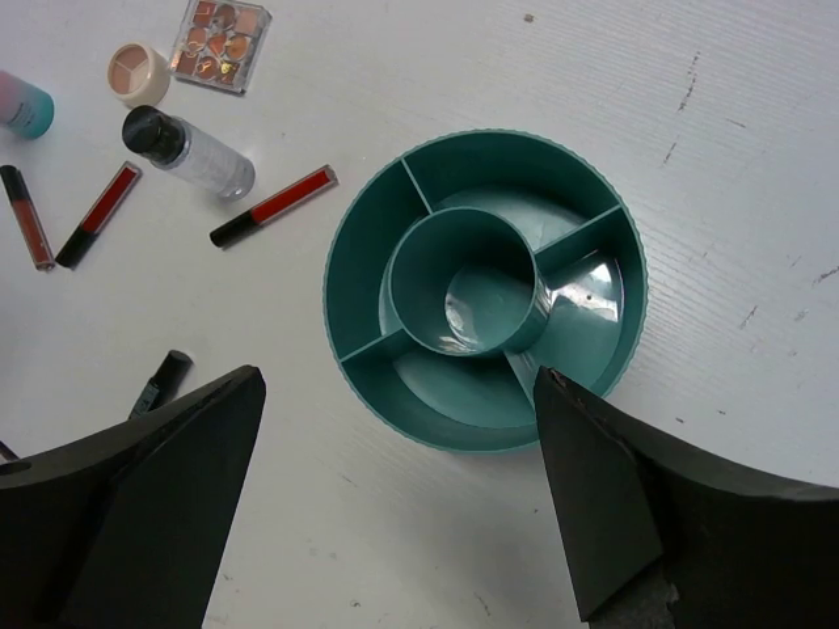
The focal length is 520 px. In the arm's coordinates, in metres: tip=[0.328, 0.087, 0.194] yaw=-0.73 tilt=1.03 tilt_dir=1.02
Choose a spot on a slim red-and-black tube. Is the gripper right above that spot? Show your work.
Slim red-and-black tube: pixel (321, 180)
Spot straight below the gripper: (478, 380)
Error right in the picture ≈ -0.116 m
Error up in the picture ≈ 0.137 m
Picture right, in the arm's axes = (cos(yaw), sin(yaw)) = (cos(-0.73), sin(-0.73)) = (0.745, -0.667)
Picture up, in the arm's axes = (-sin(yaw), cos(yaw)) = (0.667, 0.745)
Move = error right · picture right + error up · picture up = -0.116 · (0.745, -0.667) + 0.137 · (0.667, 0.745) = (0.005, 0.179) m
Target = tip + move = (0.328, 0.087) + (0.005, 0.179) = (0.333, 0.266) m
Distance to move = √(0.005² + 0.179²) = 0.179 m
Lined up (within 0.02 m)? 0.179 ≥ 0.02, so no
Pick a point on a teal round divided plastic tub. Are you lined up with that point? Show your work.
Teal round divided plastic tub: pixel (485, 262)
Spot straight below the gripper: (478, 380)
Error right in the picture ≈ 0.005 m
Error up in the picture ≈ 0.063 m
Picture right, in the arm's axes = (cos(yaw), sin(yaw)) = (cos(-0.73), sin(-0.73)) = (0.745, -0.667)
Picture up, in the arm's axes = (-sin(yaw), cos(yaw)) = (0.667, 0.745)
Move = error right · picture right + error up · picture up = 0.005 · (0.745, -0.667) + 0.063 · (0.667, 0.745) = (0.046, 0.044) m
Target = tip + move = (0.328, 0.087) + (0.046, 0.044) = (0.374, 0.131) m
Distance to move = √(0.046² + 0.044²) = 0.064 m
Lined up (within 0.02 m)? 0.064 ≥ 0.02, so no
